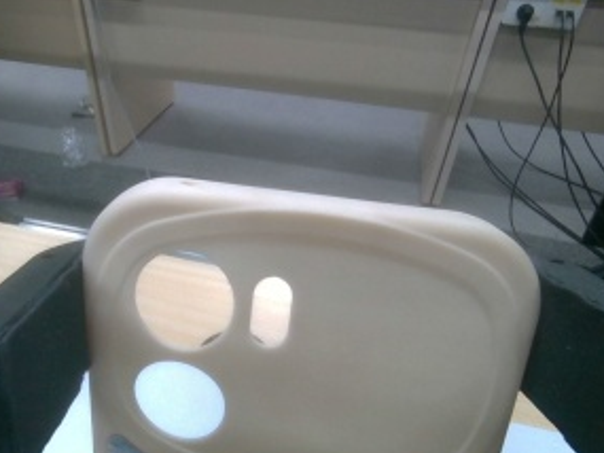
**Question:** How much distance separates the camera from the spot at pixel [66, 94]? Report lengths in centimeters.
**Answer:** Roughly 215.3 cm.

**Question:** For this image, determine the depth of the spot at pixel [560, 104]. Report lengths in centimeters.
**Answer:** Roughly 133.5 cm.

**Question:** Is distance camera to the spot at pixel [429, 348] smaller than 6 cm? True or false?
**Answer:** False.

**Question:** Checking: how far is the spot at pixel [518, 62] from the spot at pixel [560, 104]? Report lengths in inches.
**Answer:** Roughly 6.8 in.

